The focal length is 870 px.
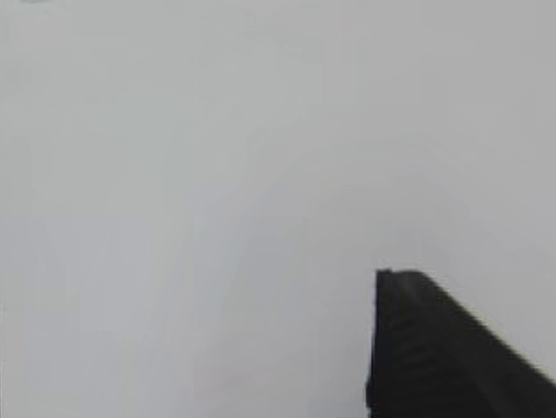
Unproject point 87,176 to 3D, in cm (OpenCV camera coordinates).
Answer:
(-8.9, -1.5, 40.3)

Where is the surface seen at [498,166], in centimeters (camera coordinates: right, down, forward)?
(10.1, -2.0, 41.5)

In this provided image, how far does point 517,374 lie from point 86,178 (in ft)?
1.082

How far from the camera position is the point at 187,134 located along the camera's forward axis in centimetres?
41.9

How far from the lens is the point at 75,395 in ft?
1.126

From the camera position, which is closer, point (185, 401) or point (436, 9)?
point (185, 401)

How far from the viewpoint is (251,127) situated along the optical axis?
0.423m

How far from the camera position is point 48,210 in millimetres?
391

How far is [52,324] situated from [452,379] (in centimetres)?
29.0

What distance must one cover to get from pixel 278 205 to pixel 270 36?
0.109m

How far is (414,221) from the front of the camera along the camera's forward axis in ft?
1.297

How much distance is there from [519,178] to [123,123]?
188 millimetres

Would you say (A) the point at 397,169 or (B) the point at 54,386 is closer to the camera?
(B) the point at 54,386

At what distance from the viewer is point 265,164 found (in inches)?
16.19

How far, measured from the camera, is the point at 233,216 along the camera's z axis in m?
0.394

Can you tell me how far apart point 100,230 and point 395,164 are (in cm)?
14.0

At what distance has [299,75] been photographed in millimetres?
443

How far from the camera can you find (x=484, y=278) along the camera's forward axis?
0.381 metres

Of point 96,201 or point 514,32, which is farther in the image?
point 514,32

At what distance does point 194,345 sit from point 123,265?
0.160 feet

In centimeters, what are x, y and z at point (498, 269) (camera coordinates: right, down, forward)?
(9.3, 2.5, 38.3)
